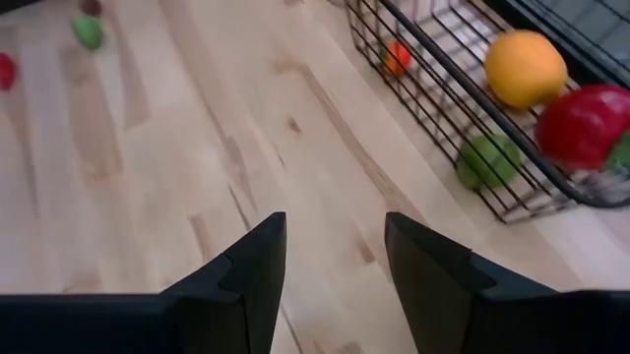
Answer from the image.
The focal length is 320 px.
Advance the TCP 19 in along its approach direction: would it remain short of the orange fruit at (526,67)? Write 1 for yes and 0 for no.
0
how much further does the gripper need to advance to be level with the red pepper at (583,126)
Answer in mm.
about 141 mm
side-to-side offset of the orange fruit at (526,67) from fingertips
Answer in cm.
17.5 cm right
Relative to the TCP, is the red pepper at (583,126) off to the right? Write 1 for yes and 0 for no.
1
